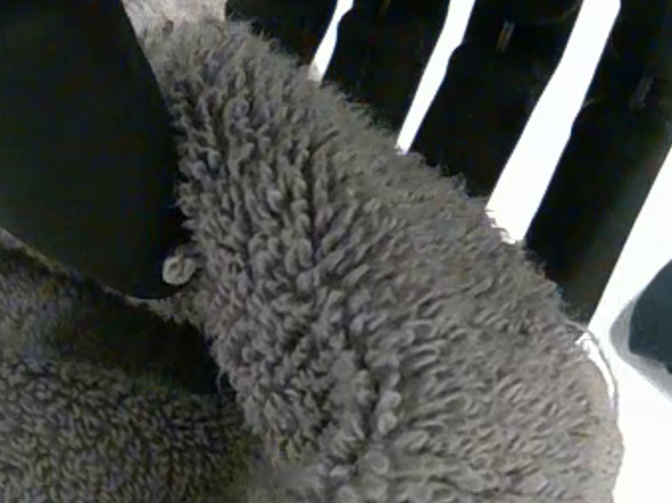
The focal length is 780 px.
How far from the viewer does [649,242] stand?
1.034 ft

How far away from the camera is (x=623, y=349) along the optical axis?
0.862 ft

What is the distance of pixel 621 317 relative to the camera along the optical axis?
0.898 ft

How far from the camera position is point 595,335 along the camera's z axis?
0.264 meters
